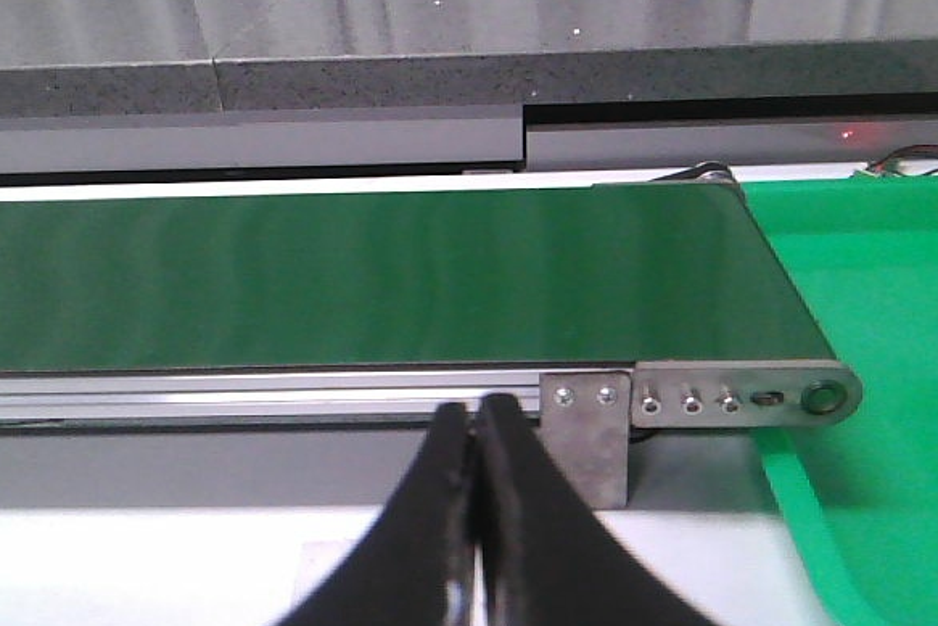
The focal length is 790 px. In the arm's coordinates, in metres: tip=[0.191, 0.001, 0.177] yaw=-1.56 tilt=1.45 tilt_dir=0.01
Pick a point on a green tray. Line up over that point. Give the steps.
Green tray: pixel (880, 493)
Going straight down, the gripper lands: below the picture
Offset right in the picture ≈ 0.155 m
Offset up in the picture ≈ 0.148 m
Picture right, in the arm's axes = (cos(yaw), sin(yaw)) = (cos(-1.56), sin(-1.56)) = (0.011, -1.000)
Picture up, in the arm's axes = (-sin(yaw), cos(yaw)) = (1.000, 0.011)
Move = offset right × picture right + offset up × picture up = 0.155 × (0.011, -1.000) + 0.148 × (1.000, 0.011) = (0.150, -0.153) m
Target = tip + move = (0.191, 0.001) + (0.150, -0.153) = (0.341, -0.152) m
Distance to move = √(0.150² + (-0.153)²) = 0.214 m
Lined up before moving (within 0.02 m)? 0.214 ≥ 0.02, so no
